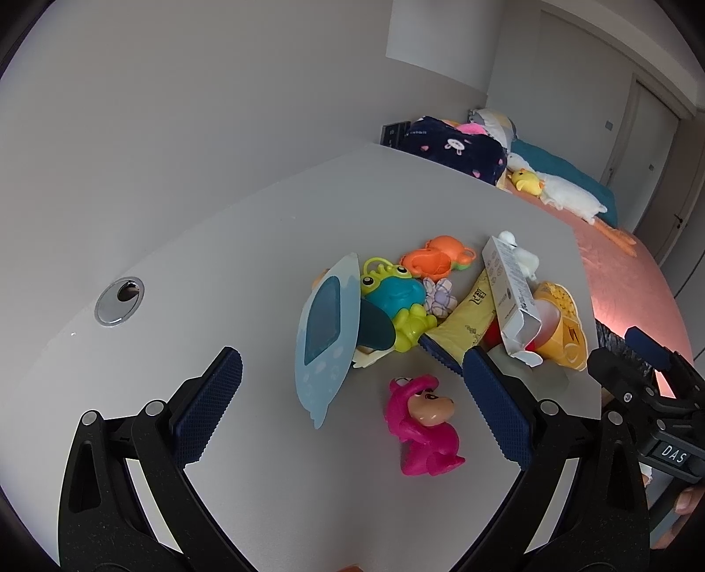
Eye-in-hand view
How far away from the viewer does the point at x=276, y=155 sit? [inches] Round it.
Its depth is about 14 inches.
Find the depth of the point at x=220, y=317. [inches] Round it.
Approximately 8 inches.
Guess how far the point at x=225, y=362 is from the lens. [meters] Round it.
The camera is 0.09 meters from the point at x=225, y=362.
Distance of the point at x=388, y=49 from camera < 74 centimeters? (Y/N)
Y
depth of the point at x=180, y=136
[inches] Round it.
Roughly 8 inches from the viewpoint.
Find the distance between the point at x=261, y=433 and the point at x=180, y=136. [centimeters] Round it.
Around 28 centimeters.
